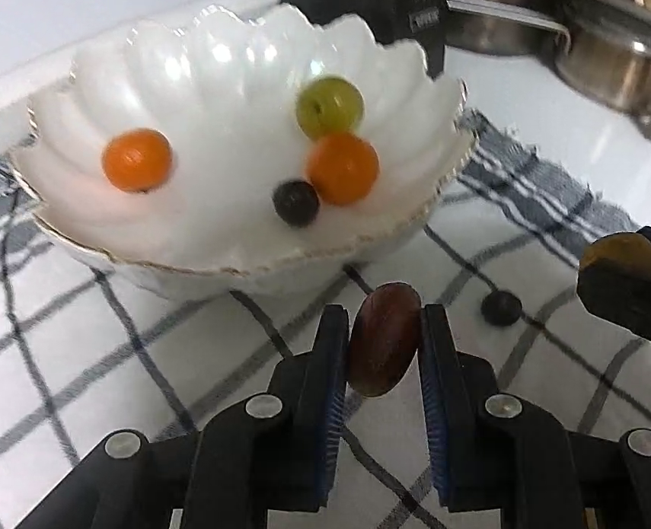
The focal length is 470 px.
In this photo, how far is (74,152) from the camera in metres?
0.28

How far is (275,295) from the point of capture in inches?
10.11

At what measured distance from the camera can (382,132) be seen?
32.2 cm

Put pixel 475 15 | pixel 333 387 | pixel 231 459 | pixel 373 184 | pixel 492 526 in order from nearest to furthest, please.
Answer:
pixel 231 459 → pixel 333 387 → pixel 492 526 → pixel 373 184 → pixel 475 15

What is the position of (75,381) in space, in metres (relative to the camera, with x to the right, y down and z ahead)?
(-0.131, 0.064, 0.215)

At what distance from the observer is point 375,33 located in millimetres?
350

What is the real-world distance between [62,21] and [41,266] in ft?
0.69

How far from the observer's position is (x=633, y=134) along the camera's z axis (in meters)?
0.39

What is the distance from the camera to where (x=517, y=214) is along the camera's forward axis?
11.89 inches

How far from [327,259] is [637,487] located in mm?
147

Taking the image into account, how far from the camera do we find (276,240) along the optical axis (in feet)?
0.89

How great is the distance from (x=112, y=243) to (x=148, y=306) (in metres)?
0.04

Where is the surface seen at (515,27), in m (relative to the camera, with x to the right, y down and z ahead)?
(0.206, -0.260, 0.438)

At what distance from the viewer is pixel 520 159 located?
34.1 cm

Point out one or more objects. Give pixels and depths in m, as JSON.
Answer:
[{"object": "checked cloth", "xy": [7, 368], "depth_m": 0.214}, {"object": "small dark fruit", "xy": [297, 202], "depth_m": 0.266}, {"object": "dark red oval fruit", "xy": [382, 348], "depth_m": 0.116}, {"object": "green fruit", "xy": [329, 106], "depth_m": 0.301}, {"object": "white scalloped bowl", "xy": [205, 63], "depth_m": 0.352}]

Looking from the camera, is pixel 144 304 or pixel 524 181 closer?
pixel 144 304

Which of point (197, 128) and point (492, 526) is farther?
point (197, 128)

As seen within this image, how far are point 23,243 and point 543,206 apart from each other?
1.189ft
